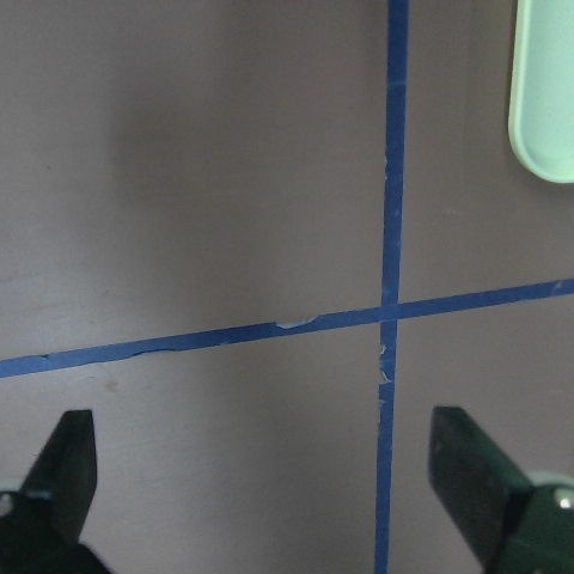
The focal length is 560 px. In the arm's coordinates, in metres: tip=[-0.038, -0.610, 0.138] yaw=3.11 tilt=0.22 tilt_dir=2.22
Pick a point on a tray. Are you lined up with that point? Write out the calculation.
Tray: at (557, 97)
Spot straight below the gripper: (212, 263)
Offset right in the picture ~ 0.174 m
Offset up in the picture ~ 0.077 m
Picture right, in the arm's axes = (cos(yaw), sin(yaw)) = (cos(3.11), sin(3.11)) = (-1.000, 0.032)
Picture up, in the arm's axes = (-sin(yaw), cos(yaw)) = (-0.032, -1.000)
Move = offset right * picture right + offset up * picture up = 0.174 * (-1.000, 0.032) + 0.077 * (-0.032, -1.000) = (-0.176, -0.071) m
New position = tip + move = (-0.038, -0.610) + (-0.176, -0.071) = (-0.214, -0.681) m
Length of the move = sqrt((-0.176)**2 + (-0.071)**2) = 0.190 m
Lined up (within 0.02 m)? 0.190 >= 0.02, so no
